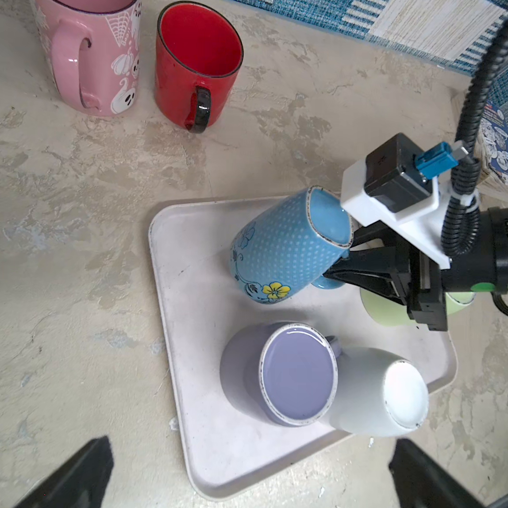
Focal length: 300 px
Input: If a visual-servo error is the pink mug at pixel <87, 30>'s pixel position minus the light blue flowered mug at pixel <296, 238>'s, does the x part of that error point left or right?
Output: Left
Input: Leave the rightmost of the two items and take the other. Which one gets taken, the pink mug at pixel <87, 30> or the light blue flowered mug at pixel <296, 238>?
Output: The pink mug
